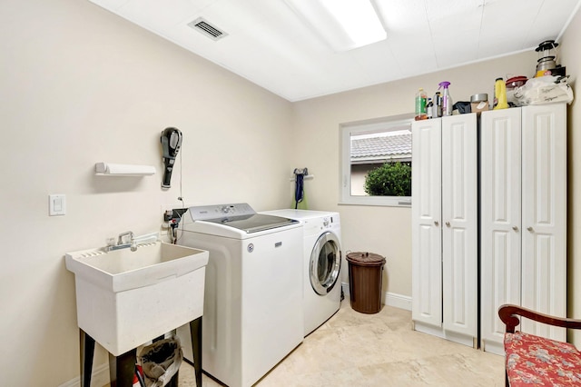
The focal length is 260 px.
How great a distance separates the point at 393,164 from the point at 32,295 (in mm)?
3017

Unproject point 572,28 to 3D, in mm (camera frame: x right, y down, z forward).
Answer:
(1791, -1047, 1648)

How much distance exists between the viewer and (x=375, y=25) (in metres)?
1.72

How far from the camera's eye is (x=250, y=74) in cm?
253

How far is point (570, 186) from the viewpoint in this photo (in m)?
1.71

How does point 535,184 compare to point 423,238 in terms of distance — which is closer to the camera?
point 535,184

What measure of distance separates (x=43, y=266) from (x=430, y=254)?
259cm

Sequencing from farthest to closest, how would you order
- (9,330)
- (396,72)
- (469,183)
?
1. (396,72)
2. (469,183)
3. (9,330)

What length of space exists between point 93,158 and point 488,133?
2.66 m

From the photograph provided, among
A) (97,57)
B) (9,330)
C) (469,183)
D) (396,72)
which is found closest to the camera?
(9,330)

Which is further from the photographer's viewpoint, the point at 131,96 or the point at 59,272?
the point at 131,96

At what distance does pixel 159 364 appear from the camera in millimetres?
1415

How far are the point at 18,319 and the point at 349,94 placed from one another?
3135 millimetres

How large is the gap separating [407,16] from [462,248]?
1697mm

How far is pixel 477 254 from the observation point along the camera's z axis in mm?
1975

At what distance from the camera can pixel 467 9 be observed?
5.24ft

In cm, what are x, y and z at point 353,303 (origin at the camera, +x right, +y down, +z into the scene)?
(65, 113, 266)

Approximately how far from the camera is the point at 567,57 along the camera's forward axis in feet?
5.71

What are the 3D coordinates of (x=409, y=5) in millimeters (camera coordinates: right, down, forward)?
(720, -1130, 1564)

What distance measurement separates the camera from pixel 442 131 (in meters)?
2.05

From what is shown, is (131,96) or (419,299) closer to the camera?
(131,96)

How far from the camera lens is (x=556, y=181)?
169 cm

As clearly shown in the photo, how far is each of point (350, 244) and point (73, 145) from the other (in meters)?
2.58
